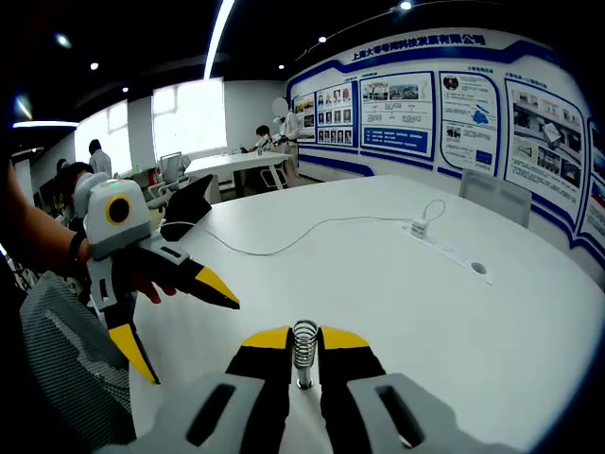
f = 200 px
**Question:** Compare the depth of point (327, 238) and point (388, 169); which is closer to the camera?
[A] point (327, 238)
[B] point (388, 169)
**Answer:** [A]

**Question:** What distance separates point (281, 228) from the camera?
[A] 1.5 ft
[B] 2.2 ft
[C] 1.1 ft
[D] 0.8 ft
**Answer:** [A]

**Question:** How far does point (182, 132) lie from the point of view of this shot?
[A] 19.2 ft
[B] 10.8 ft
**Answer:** [B]

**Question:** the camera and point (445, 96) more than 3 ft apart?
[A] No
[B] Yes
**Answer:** [B]

